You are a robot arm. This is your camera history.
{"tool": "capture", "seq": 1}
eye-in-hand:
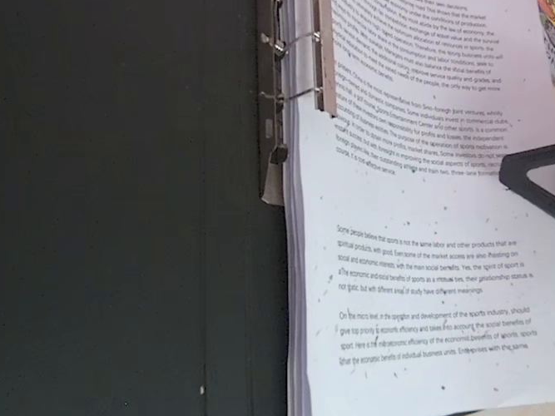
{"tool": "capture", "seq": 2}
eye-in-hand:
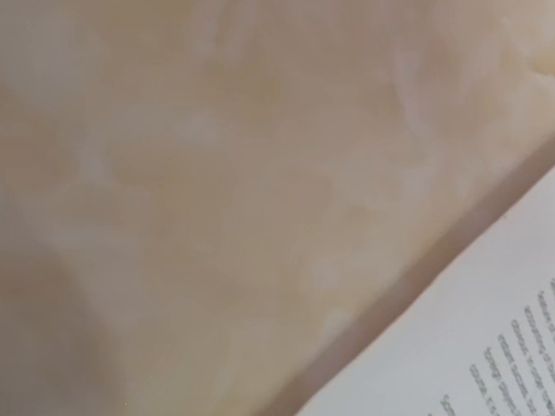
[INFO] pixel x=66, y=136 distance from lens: 11.6 cm
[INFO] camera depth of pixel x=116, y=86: 11.8 cm
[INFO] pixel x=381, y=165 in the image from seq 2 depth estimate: 14.1 cm
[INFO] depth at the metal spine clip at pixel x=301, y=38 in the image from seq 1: 25.5 cm
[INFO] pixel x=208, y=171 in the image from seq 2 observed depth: 12.5 cm
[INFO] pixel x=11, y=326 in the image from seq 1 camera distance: 17.3 cm
